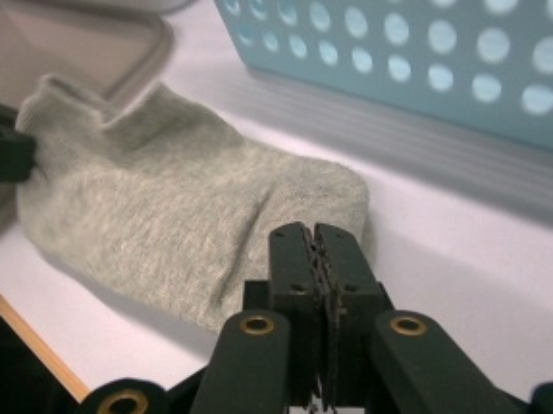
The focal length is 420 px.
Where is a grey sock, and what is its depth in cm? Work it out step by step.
Location: (155, 197)
Edges: (134, 297), (215, 116)
Size in pixels = √((215 − 134)² + (297 − 116)²) = 198 px
Actual size ≈ 7.2 cm
Depth = focal length × actual size / size in pixels = 420 × 7.2 / 198 = 15.3 cm
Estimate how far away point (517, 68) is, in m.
0.12
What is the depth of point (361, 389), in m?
0.07
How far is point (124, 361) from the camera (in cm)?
14.1
